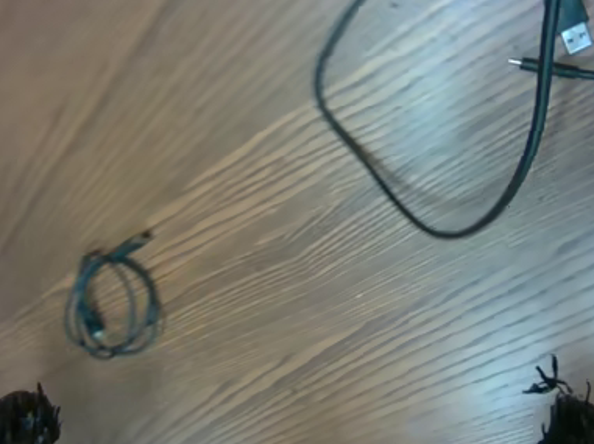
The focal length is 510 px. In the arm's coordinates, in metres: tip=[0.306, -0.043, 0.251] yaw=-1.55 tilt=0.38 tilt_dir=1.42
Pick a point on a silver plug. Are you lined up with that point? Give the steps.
Silver plug: at (574, 38)
Going straight down, the gripper lands at: (455, 154)
Gap right in the picture ≈ 0.056 m
Gap up in the picture ≈ 0.069 m
Picture right, in the arm's axes = (cos(yaw), sin(yaw)) = (cos(-1.55), sin(-1.55)) = (0.021, -1.000)
Picture up, in the arm's axes = (-sin(yaw), cos(yaw)) = (1.000, 0.021)
Move = gap right × picture right + gap up × picture up = 0.056 × (0.021, -1.000) + 0.069 × (1.000, 0.021) = (0.070, -0.055) m
Goal = tip + move = (0.306, -0.043) + (0.070, -0.055) = (0.376, -0.098) m
Distance to move = √(0.070² + (-0.055)²) = 0.089 m
Lined up (within 0.02 m)? 0.089 ≥ 0.02, so no
